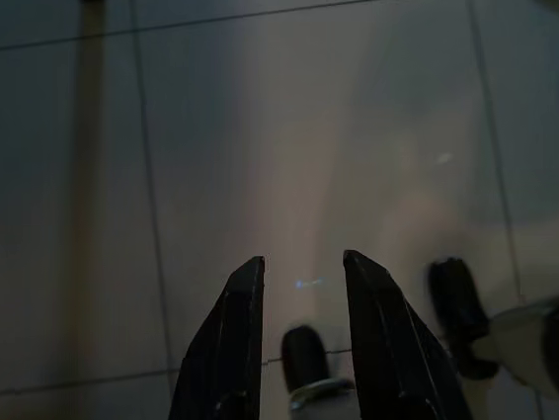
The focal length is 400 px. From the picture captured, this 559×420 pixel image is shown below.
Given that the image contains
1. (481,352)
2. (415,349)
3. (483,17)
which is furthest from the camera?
(483,17)

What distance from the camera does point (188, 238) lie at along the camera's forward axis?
61.8 centimetres

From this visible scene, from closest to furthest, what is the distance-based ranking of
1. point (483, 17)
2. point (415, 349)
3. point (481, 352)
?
point (415, 349), point (481, 352), point (483, 17)

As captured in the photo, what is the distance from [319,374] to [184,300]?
22.8 centimetres

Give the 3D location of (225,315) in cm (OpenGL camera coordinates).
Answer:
(-1.1, -2.2, -8.3)

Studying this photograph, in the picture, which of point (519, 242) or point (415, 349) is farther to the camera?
point (519, 242)

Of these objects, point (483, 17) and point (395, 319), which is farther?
point (483, 17)

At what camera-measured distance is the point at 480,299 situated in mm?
621

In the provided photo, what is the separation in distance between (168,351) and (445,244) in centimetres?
45.4

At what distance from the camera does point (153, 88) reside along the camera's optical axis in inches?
24.86

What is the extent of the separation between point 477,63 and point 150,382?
71.1 cm

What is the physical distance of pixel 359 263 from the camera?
97 mm

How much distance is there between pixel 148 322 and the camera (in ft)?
2.00

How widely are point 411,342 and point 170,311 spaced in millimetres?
582

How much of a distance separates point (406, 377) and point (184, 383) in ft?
0.13

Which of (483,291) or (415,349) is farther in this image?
(483,291)

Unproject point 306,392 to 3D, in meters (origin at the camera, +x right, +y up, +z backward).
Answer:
(0.021, -0.146, -0.322)

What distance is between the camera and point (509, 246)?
2.072 ft

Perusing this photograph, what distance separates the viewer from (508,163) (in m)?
0.64

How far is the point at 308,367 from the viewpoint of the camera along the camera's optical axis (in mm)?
587

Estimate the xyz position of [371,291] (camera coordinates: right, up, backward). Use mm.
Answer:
(20, -17, -87)

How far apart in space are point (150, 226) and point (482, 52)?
0.59 meters

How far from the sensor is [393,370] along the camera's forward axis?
72 mm
